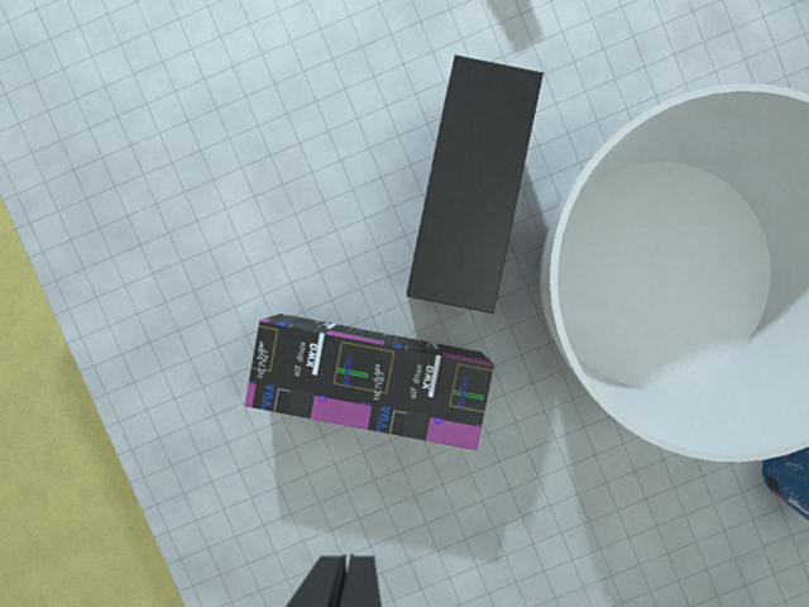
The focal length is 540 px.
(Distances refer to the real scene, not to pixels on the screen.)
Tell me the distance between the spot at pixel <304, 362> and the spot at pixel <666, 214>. roughly 30 cm
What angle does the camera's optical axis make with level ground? roughly 87°
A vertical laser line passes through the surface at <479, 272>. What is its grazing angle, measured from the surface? roughly 90°
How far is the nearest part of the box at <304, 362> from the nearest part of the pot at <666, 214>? roughly 4 cm
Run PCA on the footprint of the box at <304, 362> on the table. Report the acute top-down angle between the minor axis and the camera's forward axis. roughly 11°
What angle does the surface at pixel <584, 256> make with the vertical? roughly 90°
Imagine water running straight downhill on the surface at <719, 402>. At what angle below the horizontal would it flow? roughly 78°
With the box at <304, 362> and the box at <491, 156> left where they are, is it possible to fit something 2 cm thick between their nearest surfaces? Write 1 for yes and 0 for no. 1
